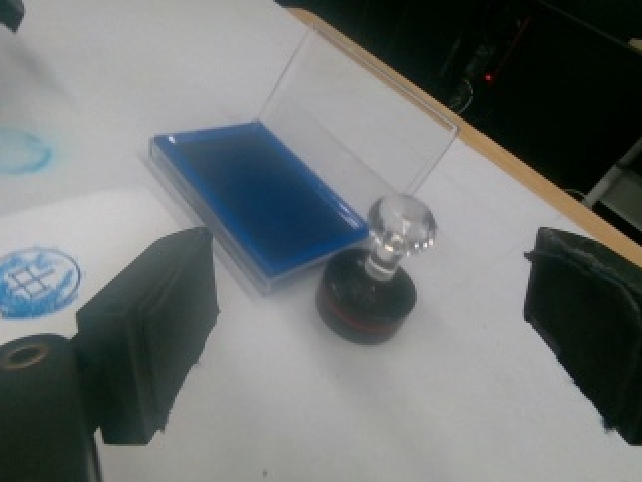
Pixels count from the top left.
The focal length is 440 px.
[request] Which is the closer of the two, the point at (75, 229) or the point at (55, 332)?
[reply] point at (55, 332)
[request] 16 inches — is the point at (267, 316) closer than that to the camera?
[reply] Yes.
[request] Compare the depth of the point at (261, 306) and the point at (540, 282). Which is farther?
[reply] point at (261, 306)
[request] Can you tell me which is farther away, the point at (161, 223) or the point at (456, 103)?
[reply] point at (456, 103)
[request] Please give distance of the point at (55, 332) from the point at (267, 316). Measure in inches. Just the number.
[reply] 3.8
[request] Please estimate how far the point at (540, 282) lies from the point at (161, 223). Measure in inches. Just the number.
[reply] 8.5
